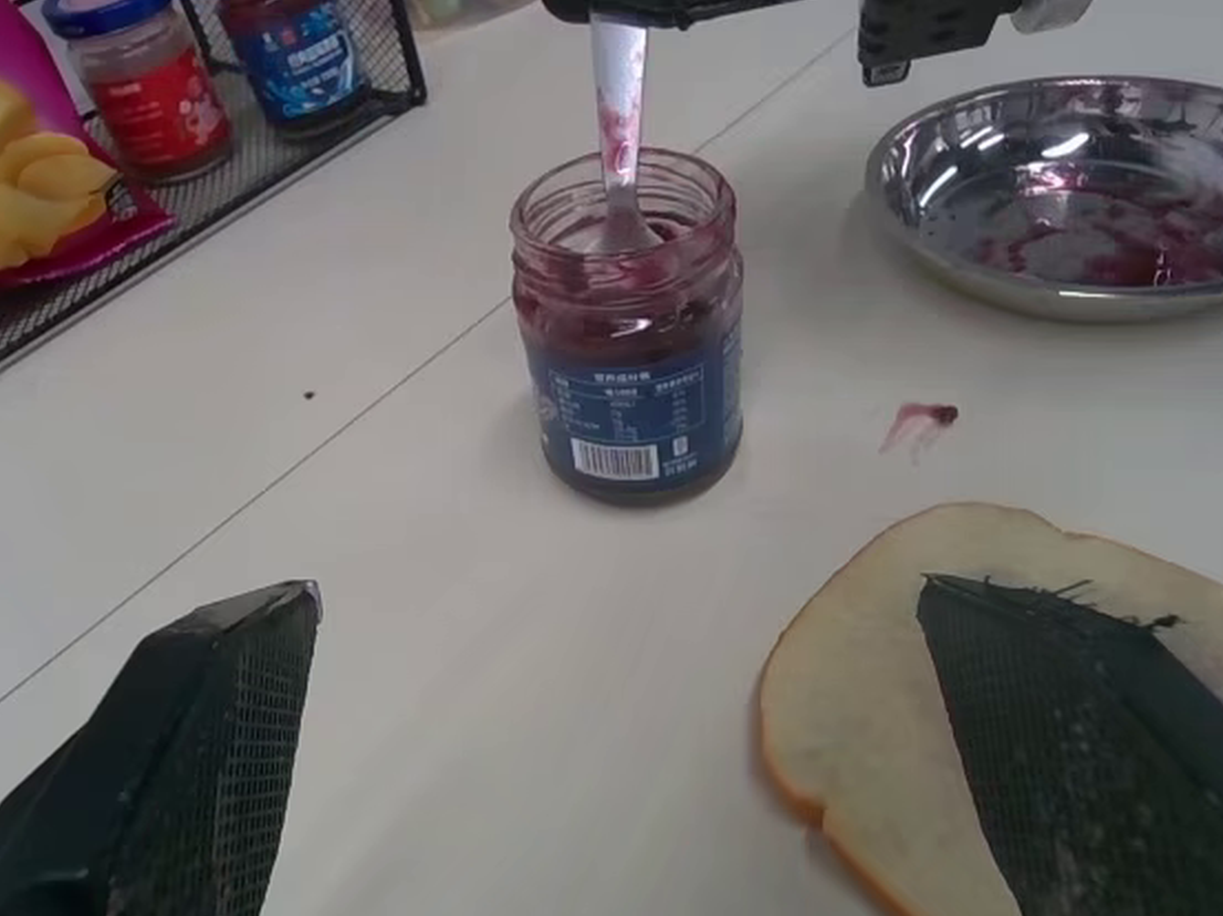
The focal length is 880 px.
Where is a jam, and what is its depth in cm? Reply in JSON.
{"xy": [631, 328], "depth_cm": 19.9}
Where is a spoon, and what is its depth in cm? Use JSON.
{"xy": [615, 133], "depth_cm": 21.1}
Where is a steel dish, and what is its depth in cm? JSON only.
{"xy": [1080, 193], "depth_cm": 30.6}
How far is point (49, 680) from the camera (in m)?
0.238
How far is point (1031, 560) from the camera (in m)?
0.202
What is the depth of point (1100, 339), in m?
0.261
